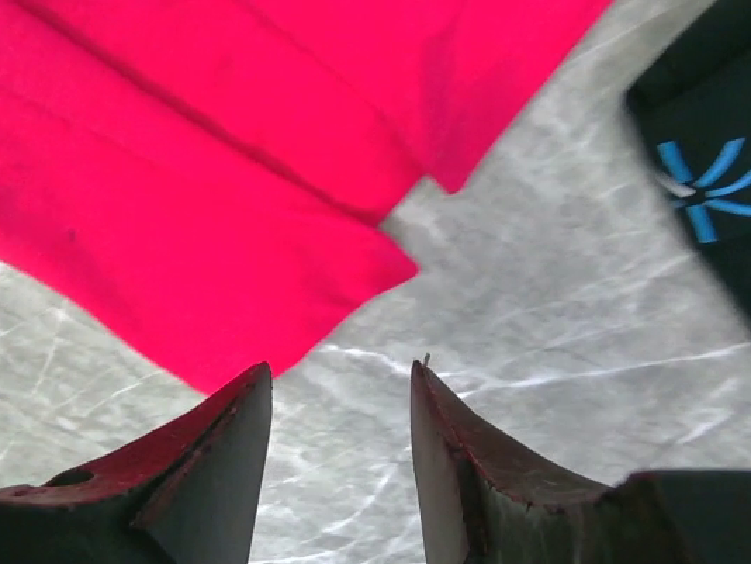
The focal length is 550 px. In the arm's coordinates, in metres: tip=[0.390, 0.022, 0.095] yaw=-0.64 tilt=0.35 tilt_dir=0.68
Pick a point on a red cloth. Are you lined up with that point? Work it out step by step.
Red cloth: pixel (186, 149)
Going straight down, the gripper lands at: (328, 253)
Gap right in the picture: about -0.050 m
Gap up in the picture: about 0.042 m
Picture right, in the arm's axes = (cos(yaw), sin(yaw)) = (cos(-0.64), sin(-0.64)) = (0.802, -0.597)
Picture up, in the arm's axes = (-sin(yaw), cos(yaw)) = (0.597, 0.802)
Move = gap right * picture right + gap up * picture up = -0.050 * (0.802, -0.597) + 0.042 * (0.597, 0.802) = (-0.015, 0.064) m
Target = tip + move = (0.390, 0.022) + (-0.015, 0.064) = (0.375, 0.086) m
Length of the move = sqrt((-0.015)^2 + 0.064^2) = 0.066 m
Lined up (within 0.02 m)? 0.066 >= 0.02, so no
